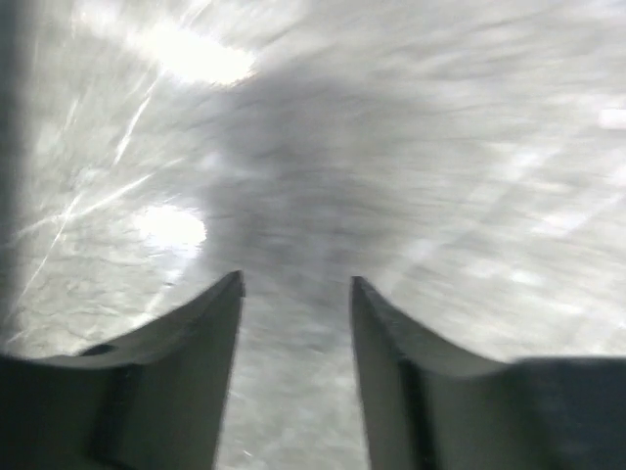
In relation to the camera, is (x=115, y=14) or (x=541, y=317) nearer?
(x=115, y=14)

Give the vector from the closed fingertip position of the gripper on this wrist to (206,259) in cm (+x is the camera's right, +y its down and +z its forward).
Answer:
(-4.6, -0.7, 3.9)

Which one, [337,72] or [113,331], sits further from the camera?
[113,331]

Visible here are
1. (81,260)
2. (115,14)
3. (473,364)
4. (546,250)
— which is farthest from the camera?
(546,250)

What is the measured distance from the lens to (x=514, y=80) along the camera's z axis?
0.18 meters

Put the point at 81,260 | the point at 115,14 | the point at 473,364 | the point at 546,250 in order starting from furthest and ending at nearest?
the point at 546,250 > the point at 81,260 > the point at 115,14 > the point at 473,364

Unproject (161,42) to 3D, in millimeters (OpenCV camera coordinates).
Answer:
(-62, -80, 156)

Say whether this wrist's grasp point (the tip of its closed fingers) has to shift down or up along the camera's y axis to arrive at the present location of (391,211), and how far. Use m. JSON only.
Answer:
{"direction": "up", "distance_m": 0.031}

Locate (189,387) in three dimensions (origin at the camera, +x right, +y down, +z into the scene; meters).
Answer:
(-0.027, 0.033, 0.083)

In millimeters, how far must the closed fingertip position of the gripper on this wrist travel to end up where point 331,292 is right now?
58

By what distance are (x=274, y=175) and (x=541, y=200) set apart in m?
0.14

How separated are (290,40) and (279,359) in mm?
161

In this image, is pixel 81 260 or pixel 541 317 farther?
pixel 541 317

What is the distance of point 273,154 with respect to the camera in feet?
0.58

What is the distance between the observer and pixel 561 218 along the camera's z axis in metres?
0.21

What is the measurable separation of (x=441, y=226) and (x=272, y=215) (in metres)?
0.09

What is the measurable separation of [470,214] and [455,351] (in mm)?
139

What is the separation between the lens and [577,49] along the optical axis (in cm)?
18.2

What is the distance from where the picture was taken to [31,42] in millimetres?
150

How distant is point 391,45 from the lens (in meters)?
0.17

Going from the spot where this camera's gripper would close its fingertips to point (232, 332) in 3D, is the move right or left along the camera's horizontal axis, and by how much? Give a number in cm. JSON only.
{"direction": "left", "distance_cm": 2.1}

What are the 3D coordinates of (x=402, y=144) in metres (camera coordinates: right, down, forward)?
(0.044, -0.045, 0.185)

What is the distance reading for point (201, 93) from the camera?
165 millimetres

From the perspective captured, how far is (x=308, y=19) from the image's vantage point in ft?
0.53

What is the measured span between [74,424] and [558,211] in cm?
23.4

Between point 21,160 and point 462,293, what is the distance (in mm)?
227

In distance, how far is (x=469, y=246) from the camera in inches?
8.17
